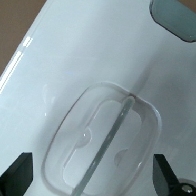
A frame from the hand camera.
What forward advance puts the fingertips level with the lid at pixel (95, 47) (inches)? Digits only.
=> 2.0
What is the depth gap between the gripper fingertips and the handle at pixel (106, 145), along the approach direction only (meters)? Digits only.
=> 0.049
